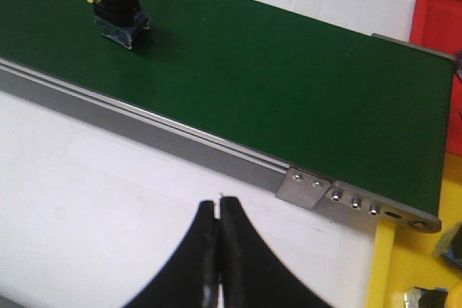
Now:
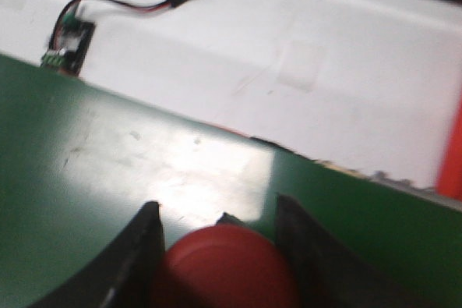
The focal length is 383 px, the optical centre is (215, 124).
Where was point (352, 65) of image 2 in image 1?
[339, 10]
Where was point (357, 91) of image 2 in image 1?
[344, 24]
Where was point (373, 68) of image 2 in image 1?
[353, 12]
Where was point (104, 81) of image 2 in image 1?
hidden
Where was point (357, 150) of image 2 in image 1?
hidden
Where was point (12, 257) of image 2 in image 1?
[129, 68]
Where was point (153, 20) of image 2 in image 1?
out of view
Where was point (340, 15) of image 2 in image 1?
out of view
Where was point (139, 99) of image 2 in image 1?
hidden
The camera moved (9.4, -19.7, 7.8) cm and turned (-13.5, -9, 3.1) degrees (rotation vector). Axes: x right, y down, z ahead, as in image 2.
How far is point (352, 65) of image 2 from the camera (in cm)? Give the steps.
In image 1: (339, 10)
Lens distortion: small
With the camera's turn undone = (339, 10) rotated by (13.5, 9, -3.1) degrees = (419, -121)
Parallax in y = -121 - 65 = -186 px
Pixels from centre = -121 - 124 = -245 px
Depth = (focal length × move down - pixels from centre × move ahead) / parallax = (383 × (-19.7) - (-245) × 7.8) / (-186) = (-7545.1 - (-1911)) / (-186) = -5634.1 / (-186) = 30.3 cm
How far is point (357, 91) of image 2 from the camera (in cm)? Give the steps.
In image 1: (344, 24)
Lens distortion: small
With the camera's turn undone = (344, 24) rotated by (13.5, 9, -3.1) degrees = (424, -103)
Parallax in y = -103 - 91 = -194 px
Pixels from centre = -103 - 124 = -227 px
Depth = (focal length × move down - pixels from centre × move ahead) / parallax = (383 × (-19.7) - (-227) × 7.8) / (-194) = (-7545.1 - (-1770.6)) / (-194) = -5774.5 / (-194) = 29.8 cm
